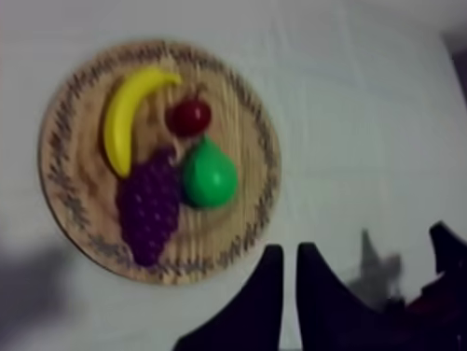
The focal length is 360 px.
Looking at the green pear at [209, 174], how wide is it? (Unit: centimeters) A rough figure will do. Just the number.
7
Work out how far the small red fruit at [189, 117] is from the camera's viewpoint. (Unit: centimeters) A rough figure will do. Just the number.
42
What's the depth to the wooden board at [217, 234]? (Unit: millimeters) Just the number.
449
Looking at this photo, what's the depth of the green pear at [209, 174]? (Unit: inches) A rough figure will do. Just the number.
16
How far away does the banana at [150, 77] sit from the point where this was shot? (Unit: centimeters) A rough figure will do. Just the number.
41
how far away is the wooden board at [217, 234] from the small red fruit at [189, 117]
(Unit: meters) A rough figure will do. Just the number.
0.15
